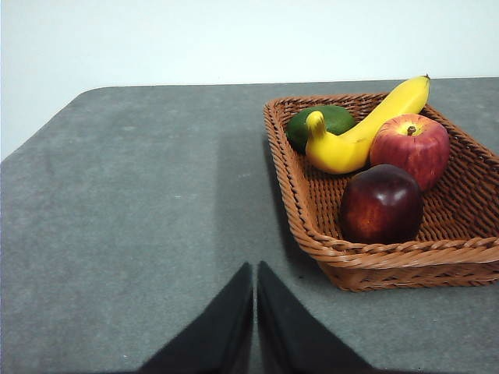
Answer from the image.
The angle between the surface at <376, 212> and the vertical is 23 degrees.
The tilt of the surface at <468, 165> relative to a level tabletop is 66 degrees.
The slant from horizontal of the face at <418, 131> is 14 degrees.
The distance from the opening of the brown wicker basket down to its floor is 5.4 centimeters.
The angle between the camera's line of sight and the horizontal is 33 degrees.
